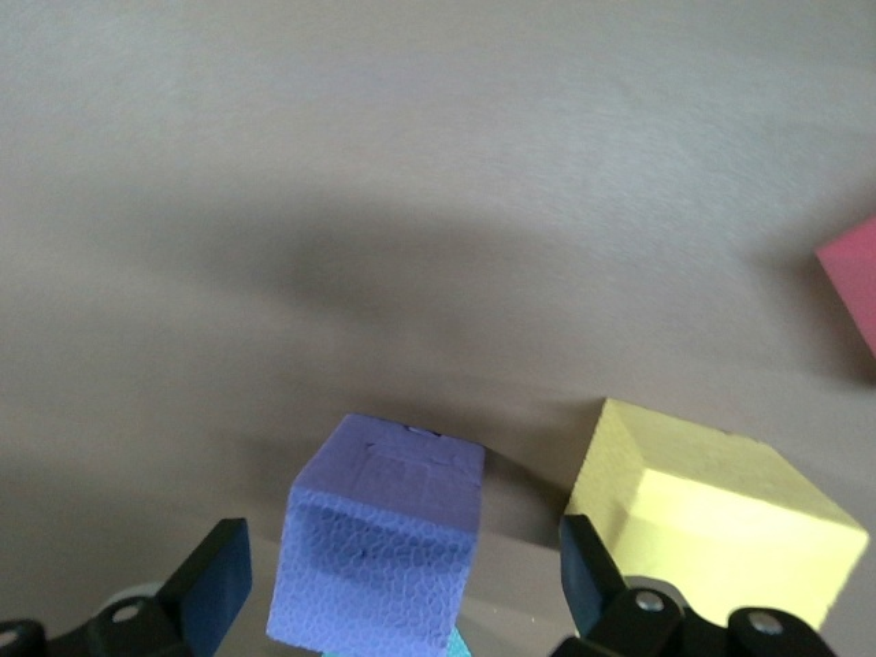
Operator: If you swept your eyes up from the bottom edge of the picture, which of the yellow foam cube @ x=698, y=507 or the pink block @ x=846, y=259 would you come to first?
Robot: The yellow foam cube.
Operator: Suppose a gust pushed the laid purple block @ x=378, y=544 rightward in the camera's view. Would that bring it nearer to the yellow foam cube @ x=698, y=507 side to side?
Robot: Yes.
Operator: Reading the image from its left edge, does the laid purple block @ x=378, y=544 come later than the pink block @ x=846, y=259?
Robot: No.
Operator: Suppose the frame were flipped horizontally; would the yellow foam cube @ x=698, y=507 then be leftward of the pink block @ x=846, y=259?
Robot: No.
